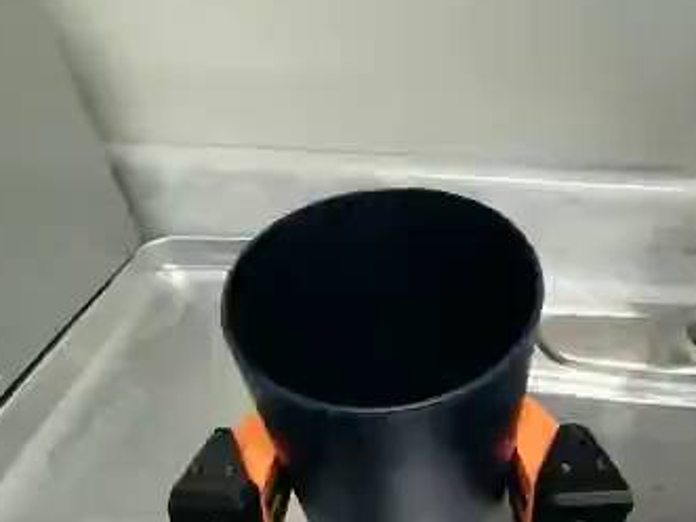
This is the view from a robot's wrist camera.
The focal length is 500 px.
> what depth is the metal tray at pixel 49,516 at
29.6 cm
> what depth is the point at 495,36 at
36.5 cm
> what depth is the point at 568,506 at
11.5 cm
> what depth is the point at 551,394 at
34.2 cm
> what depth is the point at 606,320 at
37.5 cm
